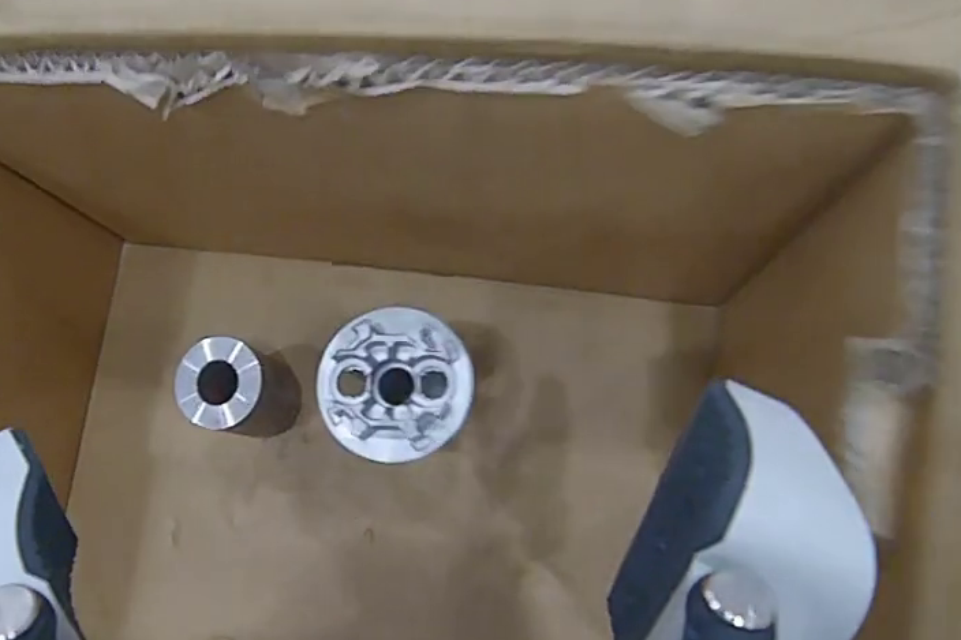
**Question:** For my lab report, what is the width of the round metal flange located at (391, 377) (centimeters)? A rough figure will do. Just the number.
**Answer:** 6

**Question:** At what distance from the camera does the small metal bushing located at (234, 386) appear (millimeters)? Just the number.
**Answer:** 279

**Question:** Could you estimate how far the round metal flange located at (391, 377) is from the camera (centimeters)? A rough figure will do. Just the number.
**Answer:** 25

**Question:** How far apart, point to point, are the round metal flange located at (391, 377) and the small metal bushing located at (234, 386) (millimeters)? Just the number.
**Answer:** 73

